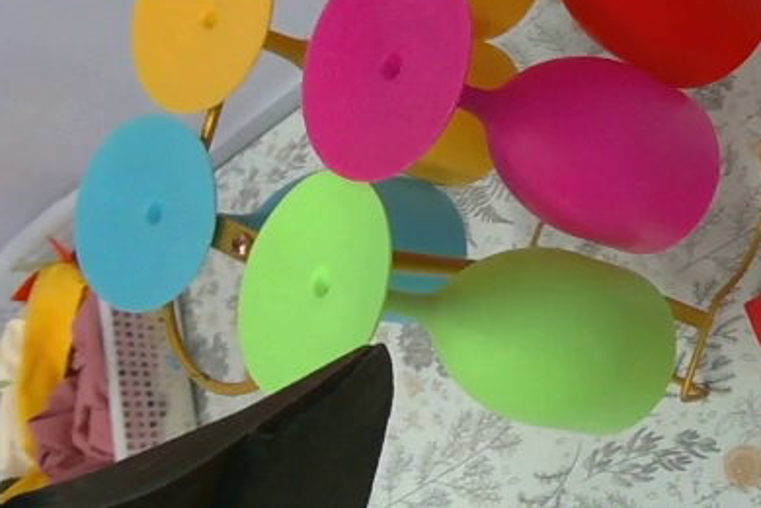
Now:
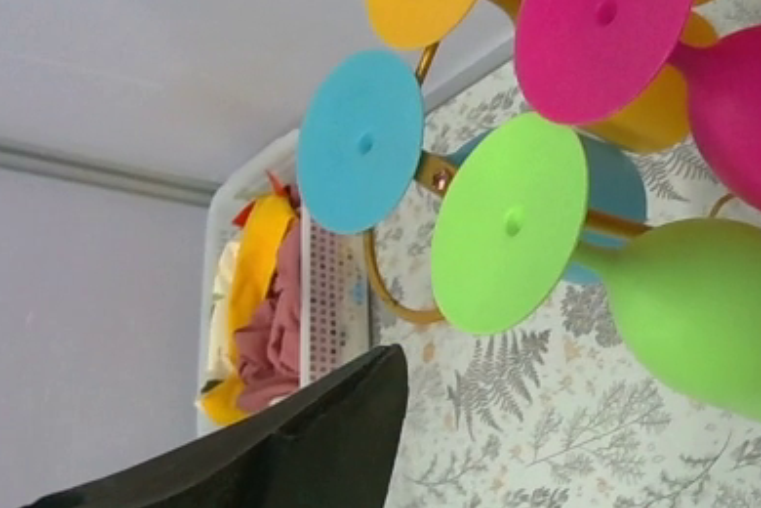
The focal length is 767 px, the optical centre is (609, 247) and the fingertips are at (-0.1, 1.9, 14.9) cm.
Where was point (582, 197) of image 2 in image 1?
[386, 252]
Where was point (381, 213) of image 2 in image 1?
[182, 283]
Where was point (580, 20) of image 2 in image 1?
[365, 76]
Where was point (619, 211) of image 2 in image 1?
[437, 250]
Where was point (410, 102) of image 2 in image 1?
[198, 167]
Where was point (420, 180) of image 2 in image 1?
[219, 247]
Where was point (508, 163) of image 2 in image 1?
[309, 223]
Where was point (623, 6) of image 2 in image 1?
[407, 60]
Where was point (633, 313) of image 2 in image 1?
[456, 352]
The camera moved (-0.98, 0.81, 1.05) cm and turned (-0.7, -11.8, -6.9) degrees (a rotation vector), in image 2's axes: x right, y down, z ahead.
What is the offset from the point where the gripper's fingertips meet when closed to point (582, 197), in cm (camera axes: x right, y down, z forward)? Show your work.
In image 1: (386, 252)
Lens distortion: small
Corrected for the turn = (386, 252) rotated by (0.7, 11.8, 6.9) degrees = (551, 226)
Parallax in x = 551 − 582 = -31 px
Pixels from centre = 551 − 609 = -58 px
Depth = (focal length × move right − pixels from centre × move ahead) ÷ parallax = (767 × (-0.98) − (-58) × 1.05) ÷ (-31) = (-751.66 − (-60.9)) ÷ (-31) = -690.76 ÷ (-31) = 22.3 cm
Right of the camera = (x − centre x) × depth ÷ focal length = (582 − 609) × 22.3 ÷ 767 = -0.8 cm
Down from the camera = (y − centre y) × depth ÷ focal length = (197 − 247) × 22.3 ÷ 767 = -1.5 cm
From the fingertips = (right, down, depth) − fingertips = (-0.8, -1.5, 22.3) − (-0.1, 1.9, 14.9) = (-0.7, -3.4, 7.4) cm
Between the fingers? no
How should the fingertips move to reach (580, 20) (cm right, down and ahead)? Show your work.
In image 1: (365, 76)
Lens distortion: small
Corrected for the turn = (365, 76) rotated by (0.7, 11.8, 6.9) degrees = (551, 55)
Parallax in y = 55 − 20 = 35 px
Pixels from centre = 55 − 247 = -192 px
Depth = (focal length × move down − pixels from centre × move ahead) ÷ parallax = (767 × 0.81 − (-192) × 1.05) ÷ 35 = (621.27 − (-201.6)) ÷ 35 = 822.87 ÷ 35 = 23.5 cm
Right of the camera = (x − centre x) × depth ÷ focal length = (580 − 609) × 23.5 ÷ 767 = -0.9 cm
Down from the camera = (y − centre y) × depth ÷ focal length = (20 − 247) × 23.5 ÷ 767 = -7.0 cm
From the fingertips = (right, down, depth) − fingertips = (-0.9, -7.0, 23.5) − (-0.1, 1.9, 14.9) = (-0.8, -8.9, 8.6) cm
Between the fingers? no
